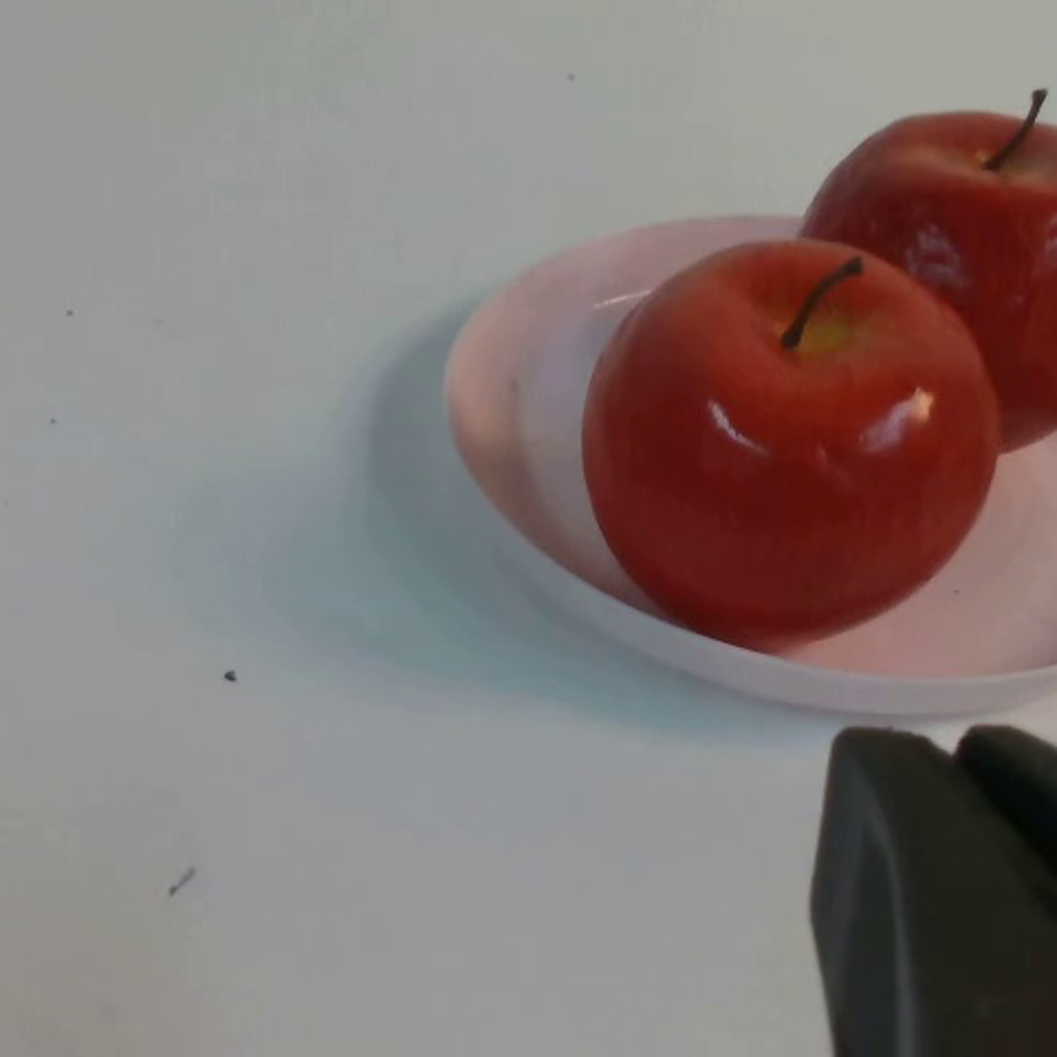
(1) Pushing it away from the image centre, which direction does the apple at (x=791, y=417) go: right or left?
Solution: Right.
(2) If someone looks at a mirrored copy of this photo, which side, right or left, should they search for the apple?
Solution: Left.
